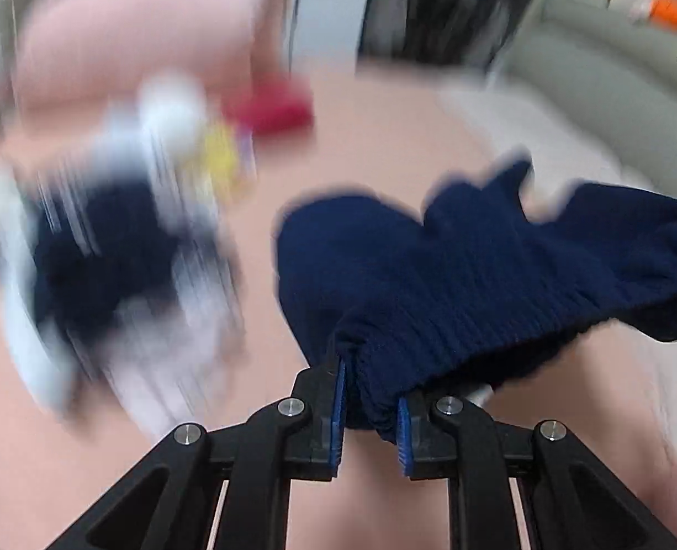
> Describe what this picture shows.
A black two-fingered gripper holds a navy blue piece of fabric with a gathered edge above a pink surface, with a blurry pile of clothes to the left.
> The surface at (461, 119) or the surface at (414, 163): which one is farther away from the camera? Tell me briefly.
The surface at (461, 119) is more distant.
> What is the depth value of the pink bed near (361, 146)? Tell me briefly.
The camera is 72.0 centimetres from the pink bed near (361, 146).
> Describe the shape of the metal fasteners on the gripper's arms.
The metal fasteners are round.
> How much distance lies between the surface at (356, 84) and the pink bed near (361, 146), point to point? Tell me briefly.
Roughly 50.9 centimetres.
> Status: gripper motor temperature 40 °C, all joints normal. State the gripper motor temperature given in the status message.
The gripper motor temperature is 40 °C.
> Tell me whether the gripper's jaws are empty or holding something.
The gripper's jaws are holding something.
